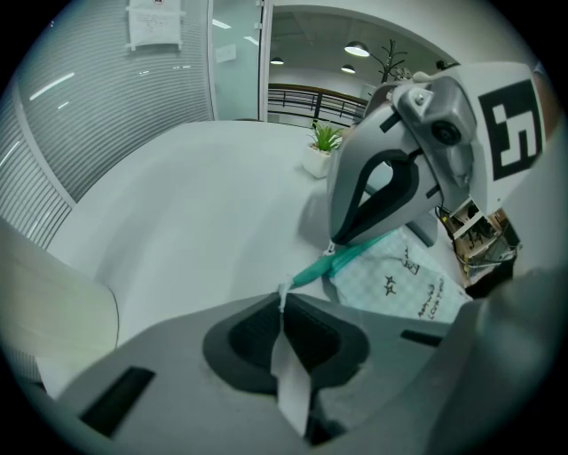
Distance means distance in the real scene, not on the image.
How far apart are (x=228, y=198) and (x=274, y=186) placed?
69 millimetres

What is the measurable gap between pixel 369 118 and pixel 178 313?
20.6 cm

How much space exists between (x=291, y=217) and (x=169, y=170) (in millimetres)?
268

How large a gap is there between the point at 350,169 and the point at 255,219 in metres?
0.111

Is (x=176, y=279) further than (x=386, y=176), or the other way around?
(x=386, y=176)

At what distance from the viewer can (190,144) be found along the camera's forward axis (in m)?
0.290

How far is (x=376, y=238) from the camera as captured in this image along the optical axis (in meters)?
0.124

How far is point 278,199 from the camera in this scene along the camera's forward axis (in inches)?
7.00

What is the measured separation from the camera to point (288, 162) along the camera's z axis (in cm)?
24.1

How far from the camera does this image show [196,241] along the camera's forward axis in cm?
13.1

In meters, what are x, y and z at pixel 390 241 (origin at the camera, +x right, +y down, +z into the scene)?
(0.119, 0.015, 0.123)

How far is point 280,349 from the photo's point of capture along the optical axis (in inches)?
3.25

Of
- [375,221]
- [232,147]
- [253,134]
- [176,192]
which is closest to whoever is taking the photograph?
[375,221]

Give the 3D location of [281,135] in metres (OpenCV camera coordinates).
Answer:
(-0.001, -0.262, 0.337)

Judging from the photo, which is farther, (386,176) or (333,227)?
(386,176)

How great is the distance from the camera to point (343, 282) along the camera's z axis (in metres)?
0.100

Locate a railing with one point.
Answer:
[302,98]

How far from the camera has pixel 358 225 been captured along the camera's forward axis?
10.8cm
